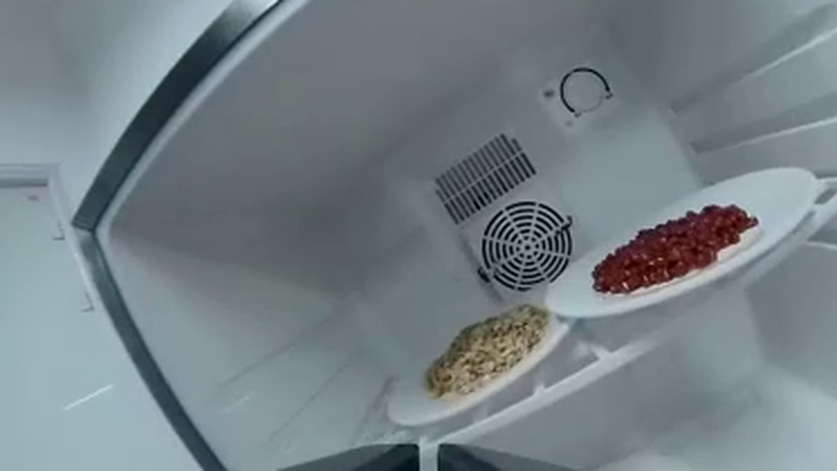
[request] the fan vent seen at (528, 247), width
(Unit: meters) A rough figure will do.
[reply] roughly 0.08 m
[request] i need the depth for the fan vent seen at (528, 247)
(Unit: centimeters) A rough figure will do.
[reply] roughly 30 cm
